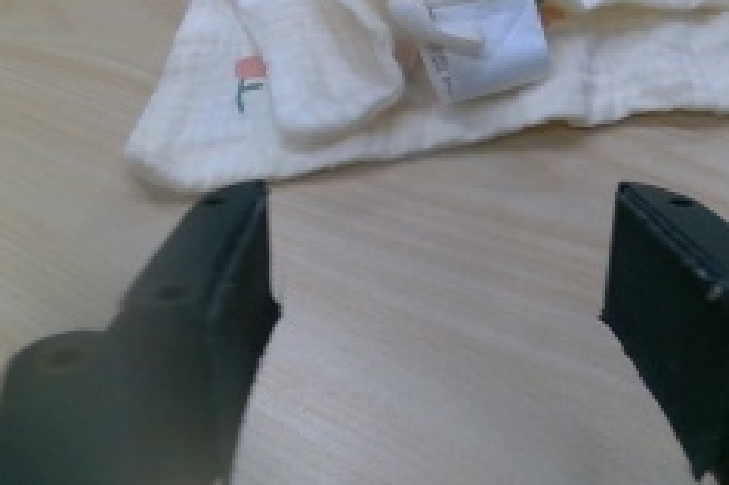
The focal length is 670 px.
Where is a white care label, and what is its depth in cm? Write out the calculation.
Position in the image: (480, 38)
Edges: (420, 53), (540, 23)
Size in pixels = √((540 - 420)² + (53 - 23)²) = 124 px
True size ≈ 3.5 cm
Depth = focal length · true size / size in pixels = 670 · 3.5 / 124 = 18.9 cm
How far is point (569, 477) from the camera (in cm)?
12.8
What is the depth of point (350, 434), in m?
0.14
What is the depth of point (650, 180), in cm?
17.3
